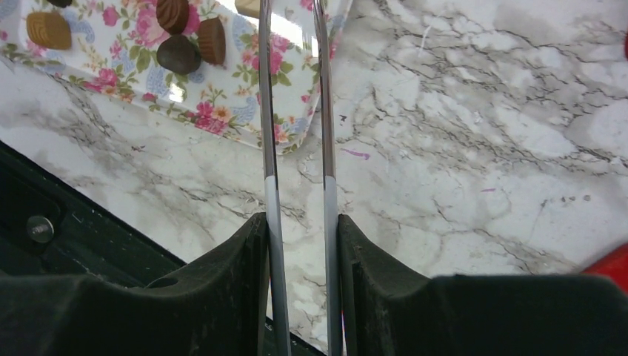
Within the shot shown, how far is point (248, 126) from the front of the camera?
292 millimetres

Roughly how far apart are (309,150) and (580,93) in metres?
0.232

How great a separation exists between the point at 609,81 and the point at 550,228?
130 millimetres

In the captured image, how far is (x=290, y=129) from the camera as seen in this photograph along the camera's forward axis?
0.289 metres

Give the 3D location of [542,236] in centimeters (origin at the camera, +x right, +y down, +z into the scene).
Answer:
(20.6, 5.1, 28.9)

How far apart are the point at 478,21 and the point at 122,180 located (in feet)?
1.167

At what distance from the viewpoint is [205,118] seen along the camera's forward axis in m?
0.290

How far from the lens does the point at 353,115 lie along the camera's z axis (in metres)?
0.284

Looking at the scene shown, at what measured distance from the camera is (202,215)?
1.043ft

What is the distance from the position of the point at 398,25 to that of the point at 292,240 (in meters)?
0.214

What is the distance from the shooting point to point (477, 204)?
0.949 ft

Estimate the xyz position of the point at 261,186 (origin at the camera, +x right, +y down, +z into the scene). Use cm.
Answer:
(-5.1, 0.6, 30.6)

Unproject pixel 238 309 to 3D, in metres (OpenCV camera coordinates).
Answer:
(-0.020, 0.033, 0.082)

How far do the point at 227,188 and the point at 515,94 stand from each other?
0.269 m

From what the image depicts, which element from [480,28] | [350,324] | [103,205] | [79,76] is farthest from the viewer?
[103,205]

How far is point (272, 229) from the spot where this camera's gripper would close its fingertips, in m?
0.025

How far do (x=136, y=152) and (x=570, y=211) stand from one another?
406mm

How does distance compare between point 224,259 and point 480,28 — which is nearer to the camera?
point 224,259

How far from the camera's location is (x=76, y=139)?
314 mm

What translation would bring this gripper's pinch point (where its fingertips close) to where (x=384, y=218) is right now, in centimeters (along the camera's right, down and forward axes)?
(6.9, 1.7, 15.1)

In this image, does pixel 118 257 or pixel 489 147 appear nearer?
pixel 489 147

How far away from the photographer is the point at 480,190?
0.287 m

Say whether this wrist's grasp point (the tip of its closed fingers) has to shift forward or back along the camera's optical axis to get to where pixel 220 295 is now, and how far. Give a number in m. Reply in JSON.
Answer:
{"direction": "back", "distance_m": 0.082}

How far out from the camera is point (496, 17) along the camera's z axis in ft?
0.845

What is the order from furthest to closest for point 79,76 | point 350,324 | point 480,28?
point 79,76 > point 480,28 > point 350,324

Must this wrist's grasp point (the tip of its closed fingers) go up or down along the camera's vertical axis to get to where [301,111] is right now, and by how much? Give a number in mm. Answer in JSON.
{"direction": "up", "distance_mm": 79}

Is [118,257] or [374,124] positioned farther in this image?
[118,257]
